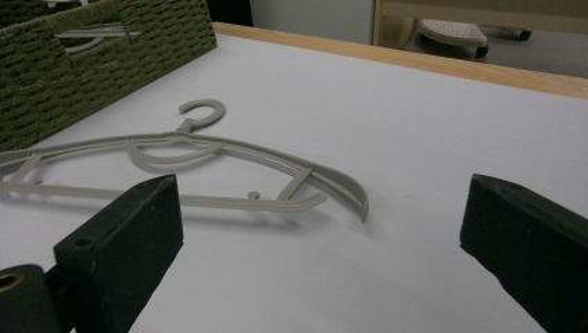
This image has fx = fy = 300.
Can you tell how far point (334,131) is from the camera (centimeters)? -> 33.2 centimeters
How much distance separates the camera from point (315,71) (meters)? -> 0.435 meters
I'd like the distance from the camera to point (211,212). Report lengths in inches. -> 10.5 inches
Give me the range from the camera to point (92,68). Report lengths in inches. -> 15.5 inches
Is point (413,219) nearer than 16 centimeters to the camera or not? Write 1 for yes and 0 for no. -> 0
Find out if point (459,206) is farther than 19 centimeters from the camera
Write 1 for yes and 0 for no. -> 1
